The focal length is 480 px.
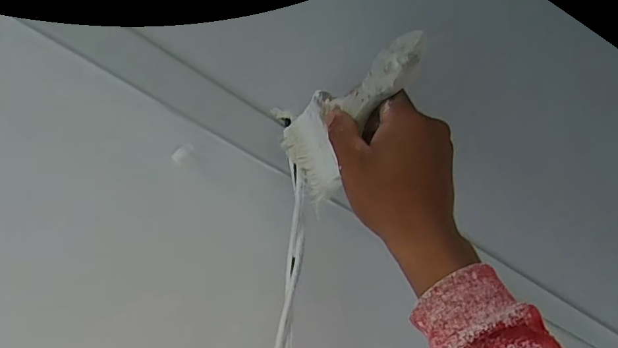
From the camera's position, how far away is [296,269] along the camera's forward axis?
38.7cm

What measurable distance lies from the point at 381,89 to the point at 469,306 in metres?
0.14

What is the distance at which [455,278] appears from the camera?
0.913ft

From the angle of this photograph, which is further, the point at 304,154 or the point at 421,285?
the point at 304,154

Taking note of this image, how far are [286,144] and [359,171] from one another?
14.2 centimetres

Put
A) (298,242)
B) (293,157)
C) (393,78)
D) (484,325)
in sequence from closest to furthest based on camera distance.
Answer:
(484,325) < (393,78) < (298,242) < (293,157)

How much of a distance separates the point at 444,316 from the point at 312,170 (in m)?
0.19

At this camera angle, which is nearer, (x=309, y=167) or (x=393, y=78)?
(x=393, y=78)

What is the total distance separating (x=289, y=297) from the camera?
1.218ft

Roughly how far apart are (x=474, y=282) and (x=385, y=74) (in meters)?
0.14

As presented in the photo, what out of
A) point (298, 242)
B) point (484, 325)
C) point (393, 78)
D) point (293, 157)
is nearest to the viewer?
point (484, 325)

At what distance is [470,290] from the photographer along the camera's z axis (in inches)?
10.81

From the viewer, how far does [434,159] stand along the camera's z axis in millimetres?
319

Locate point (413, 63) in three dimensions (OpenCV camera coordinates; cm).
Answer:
(6.3, -6.7, 28.8)

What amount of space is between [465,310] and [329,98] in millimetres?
192

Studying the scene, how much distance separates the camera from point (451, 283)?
0.28 m

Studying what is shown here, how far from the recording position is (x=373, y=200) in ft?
1.05

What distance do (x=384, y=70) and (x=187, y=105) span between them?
21.5 cm

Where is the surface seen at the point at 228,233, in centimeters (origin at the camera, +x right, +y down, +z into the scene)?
(-7.4, 5.5, 43.9)

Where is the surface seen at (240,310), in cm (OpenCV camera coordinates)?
(-5.9, 11.8, 41.1)

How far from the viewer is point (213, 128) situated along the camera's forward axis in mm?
450

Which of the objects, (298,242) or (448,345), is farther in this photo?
(298,242)

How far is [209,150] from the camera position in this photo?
44.6cm
